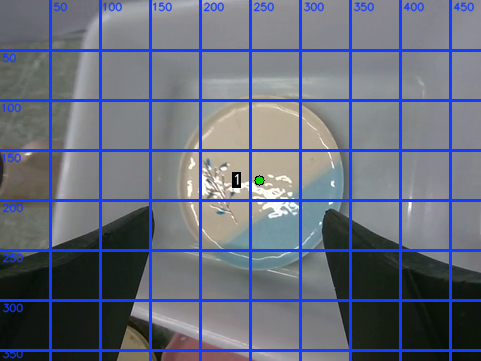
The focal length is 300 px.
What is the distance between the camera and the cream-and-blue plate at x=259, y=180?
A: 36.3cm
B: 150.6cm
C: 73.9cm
A: 36.3cm
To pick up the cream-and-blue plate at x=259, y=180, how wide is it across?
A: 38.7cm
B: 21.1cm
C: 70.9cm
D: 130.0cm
B: 21.1cm
